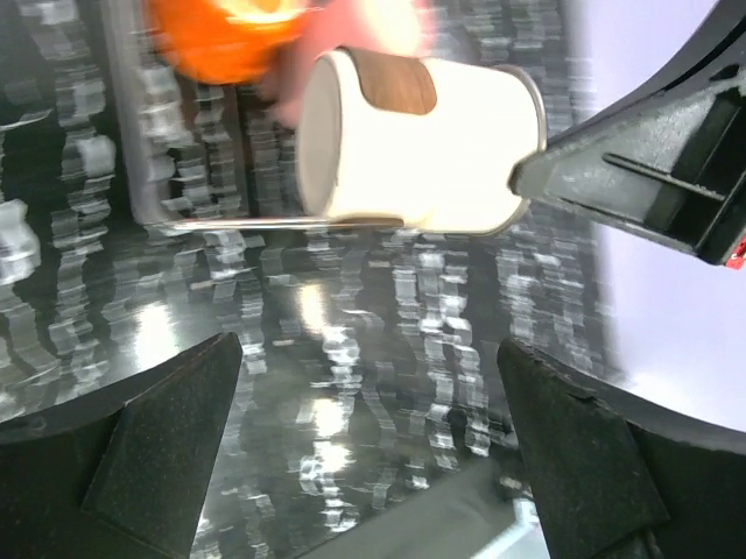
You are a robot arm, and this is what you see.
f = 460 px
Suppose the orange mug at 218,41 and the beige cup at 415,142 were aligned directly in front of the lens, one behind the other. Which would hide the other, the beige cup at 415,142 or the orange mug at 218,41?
the beige cup
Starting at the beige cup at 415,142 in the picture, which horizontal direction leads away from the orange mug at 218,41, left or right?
right
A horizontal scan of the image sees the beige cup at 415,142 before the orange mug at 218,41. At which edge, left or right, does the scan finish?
left
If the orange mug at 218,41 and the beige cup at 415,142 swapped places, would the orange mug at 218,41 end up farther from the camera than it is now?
no
